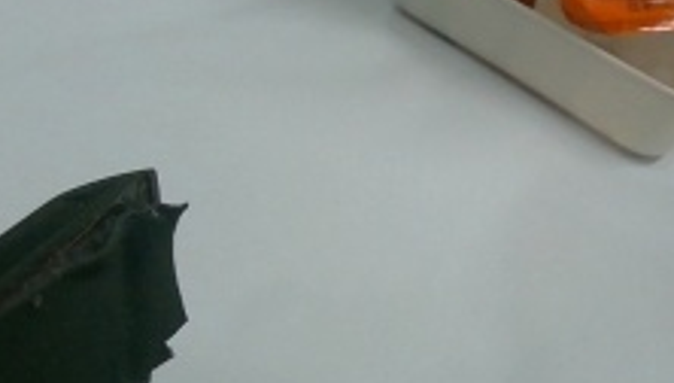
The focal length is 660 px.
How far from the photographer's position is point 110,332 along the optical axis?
0.08 m

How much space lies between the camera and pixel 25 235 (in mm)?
74

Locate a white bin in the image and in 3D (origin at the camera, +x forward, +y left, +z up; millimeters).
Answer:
(572,65), at (368, -137, 73)

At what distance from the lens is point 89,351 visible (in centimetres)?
7.5

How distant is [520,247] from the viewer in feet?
0.97

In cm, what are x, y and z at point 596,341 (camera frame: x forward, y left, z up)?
(26.3, -10.8, -6.3)

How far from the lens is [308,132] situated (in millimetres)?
331

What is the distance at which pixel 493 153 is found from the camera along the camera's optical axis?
1.145 ft

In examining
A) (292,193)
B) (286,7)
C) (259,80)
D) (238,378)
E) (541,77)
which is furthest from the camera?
(286,7)

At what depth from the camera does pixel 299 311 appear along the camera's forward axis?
249 mm

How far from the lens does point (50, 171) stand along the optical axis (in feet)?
0.92

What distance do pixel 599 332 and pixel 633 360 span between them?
17 millimetres

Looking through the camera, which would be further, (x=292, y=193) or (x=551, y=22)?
(x=551, y=22)

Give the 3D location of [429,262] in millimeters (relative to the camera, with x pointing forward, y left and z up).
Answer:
(280, -40, -31)

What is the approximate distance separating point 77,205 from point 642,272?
11.15 inches

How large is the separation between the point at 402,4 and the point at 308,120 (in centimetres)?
15.2

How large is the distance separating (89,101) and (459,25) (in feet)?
0.74

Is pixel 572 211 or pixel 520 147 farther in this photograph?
pixel 520 147
